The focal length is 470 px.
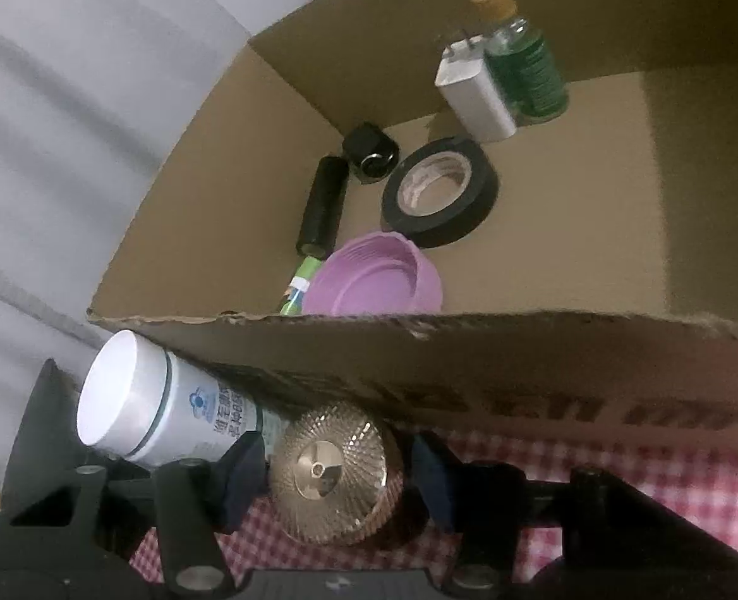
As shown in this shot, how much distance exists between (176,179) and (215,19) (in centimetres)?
124.5

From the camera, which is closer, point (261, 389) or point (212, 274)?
point (261, 389)

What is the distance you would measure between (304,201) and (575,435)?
0.742 feet

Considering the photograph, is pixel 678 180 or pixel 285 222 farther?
pixel 285 222

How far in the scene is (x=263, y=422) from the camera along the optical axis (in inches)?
7.43

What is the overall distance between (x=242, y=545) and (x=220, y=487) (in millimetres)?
148

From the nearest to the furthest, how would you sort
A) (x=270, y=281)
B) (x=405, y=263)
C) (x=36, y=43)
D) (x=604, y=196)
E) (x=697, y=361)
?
(x=697, y=361)
(x=604, y=196)
(x=405, y=263)
(x=270, y=281)
(x=36, y=43)

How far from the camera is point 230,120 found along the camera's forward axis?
26.3cm

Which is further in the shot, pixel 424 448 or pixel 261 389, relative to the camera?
pixel 261 389

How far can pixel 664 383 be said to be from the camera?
7.8 cm

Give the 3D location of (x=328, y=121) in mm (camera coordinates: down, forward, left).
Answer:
(-130, 327, 28)

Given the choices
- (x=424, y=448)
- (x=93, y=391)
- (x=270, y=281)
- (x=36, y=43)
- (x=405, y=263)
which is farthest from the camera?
(x=36, y=43)

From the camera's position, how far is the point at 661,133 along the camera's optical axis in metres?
0.190

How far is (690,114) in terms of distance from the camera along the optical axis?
7.24 inches

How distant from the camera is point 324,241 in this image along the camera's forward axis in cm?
27.8

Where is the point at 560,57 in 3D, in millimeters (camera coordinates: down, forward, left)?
(-139, 230, -110)

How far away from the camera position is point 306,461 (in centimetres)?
13.9

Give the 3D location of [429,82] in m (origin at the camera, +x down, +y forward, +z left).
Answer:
(-0.138, 0.278, -0.040)

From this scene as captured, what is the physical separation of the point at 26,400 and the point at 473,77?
108.1 cm

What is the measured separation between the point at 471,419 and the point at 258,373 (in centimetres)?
7.7

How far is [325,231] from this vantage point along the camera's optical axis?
0.281 metres

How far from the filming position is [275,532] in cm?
20.5

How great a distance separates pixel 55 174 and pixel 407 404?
43.99 inches
